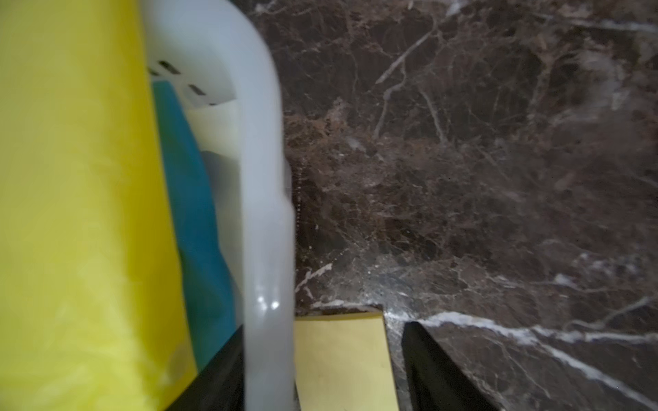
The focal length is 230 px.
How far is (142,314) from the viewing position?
0.07m

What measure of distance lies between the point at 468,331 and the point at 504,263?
0.159 feet

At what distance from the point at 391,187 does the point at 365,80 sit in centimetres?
7.2

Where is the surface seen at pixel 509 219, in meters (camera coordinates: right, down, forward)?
(0.116, 0.008, 0.145)

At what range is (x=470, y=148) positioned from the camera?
0.15 metres

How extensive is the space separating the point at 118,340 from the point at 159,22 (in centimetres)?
9.5

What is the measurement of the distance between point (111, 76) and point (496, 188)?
0.19m

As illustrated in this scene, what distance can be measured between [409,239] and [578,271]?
9.7 centimetres

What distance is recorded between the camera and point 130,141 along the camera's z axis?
0.07 m

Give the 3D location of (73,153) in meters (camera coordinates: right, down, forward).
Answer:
(-0.072, -0.014, 0.065)

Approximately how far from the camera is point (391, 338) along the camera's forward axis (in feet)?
0.56

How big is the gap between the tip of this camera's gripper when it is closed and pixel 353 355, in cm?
9.5

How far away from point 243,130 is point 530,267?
0.588 ft

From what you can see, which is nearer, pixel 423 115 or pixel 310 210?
pixel 423 115

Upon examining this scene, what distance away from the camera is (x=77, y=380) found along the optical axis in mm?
73

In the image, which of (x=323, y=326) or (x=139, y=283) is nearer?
(x=139, y=283)

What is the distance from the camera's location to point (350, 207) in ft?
0.56

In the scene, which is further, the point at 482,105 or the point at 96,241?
the point at 482,105

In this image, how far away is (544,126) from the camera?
5.43 inches

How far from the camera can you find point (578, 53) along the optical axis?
5.19 inches

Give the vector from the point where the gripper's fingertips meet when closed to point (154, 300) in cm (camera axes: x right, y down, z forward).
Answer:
(-5.9, -2.1, -1.7)

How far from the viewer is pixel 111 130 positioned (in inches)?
2.67

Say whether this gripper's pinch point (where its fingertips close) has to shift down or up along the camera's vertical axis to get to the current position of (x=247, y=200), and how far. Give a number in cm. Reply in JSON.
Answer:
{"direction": "up", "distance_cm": 5.2}

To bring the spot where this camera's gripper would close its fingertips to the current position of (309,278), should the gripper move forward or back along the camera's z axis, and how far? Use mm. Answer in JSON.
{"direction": "forward", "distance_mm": 86}

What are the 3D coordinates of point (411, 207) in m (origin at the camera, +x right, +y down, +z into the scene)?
(0.059, 0.001, 0.159)
